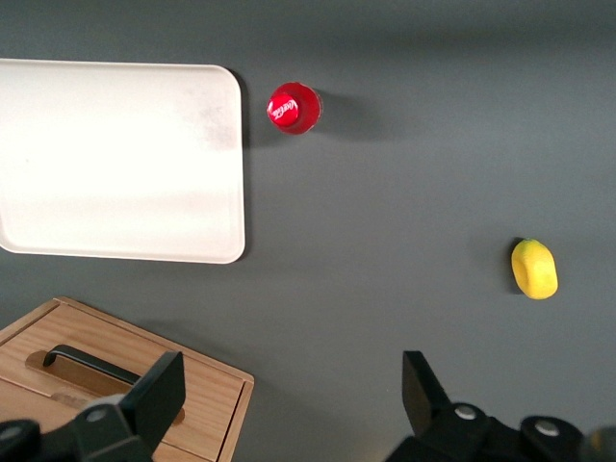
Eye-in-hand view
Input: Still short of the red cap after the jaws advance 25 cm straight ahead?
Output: No
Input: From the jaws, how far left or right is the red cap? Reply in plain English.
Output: It's 1.5 cm to the left.
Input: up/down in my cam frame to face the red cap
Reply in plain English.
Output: Needs to go up.
